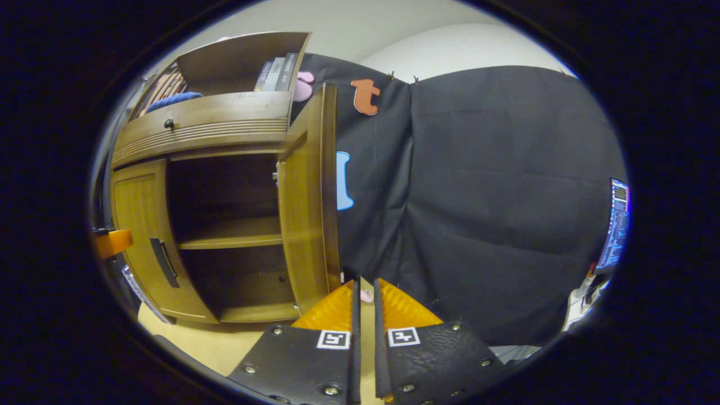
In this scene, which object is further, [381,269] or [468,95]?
[381,269]

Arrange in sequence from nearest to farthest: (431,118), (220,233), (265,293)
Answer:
(220,233)
(265,293)
(431,118)

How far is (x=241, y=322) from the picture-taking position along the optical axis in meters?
0.32

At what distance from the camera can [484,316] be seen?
1.852ft

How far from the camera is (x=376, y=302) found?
0.325ft

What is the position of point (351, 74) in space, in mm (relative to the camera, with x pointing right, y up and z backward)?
(-54, 869, -777)

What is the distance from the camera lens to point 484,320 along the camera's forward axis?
560 mm

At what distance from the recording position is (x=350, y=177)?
2.847 ft

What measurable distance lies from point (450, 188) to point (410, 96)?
0.73 meters

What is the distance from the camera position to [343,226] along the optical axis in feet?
2.91

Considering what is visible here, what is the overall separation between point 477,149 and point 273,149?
2.565 ft

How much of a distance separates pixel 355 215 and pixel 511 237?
2.417ft

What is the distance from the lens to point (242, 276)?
55.7cm

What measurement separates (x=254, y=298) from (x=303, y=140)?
22.91 inches

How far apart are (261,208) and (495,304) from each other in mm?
1090

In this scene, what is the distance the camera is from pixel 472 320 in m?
0.61

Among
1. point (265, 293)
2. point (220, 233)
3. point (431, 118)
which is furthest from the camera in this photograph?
point (431, 118)

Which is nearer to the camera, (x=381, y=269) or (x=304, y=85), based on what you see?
(x=304, y=85)

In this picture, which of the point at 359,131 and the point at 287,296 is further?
the point at 359,131

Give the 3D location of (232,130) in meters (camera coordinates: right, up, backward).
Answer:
(-0.248, 0.166, -0.252)

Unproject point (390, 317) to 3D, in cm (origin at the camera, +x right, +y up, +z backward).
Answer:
(1.7, -7.0, -8.2)

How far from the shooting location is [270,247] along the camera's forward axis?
64.5 centimetres

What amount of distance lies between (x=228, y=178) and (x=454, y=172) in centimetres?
92.1
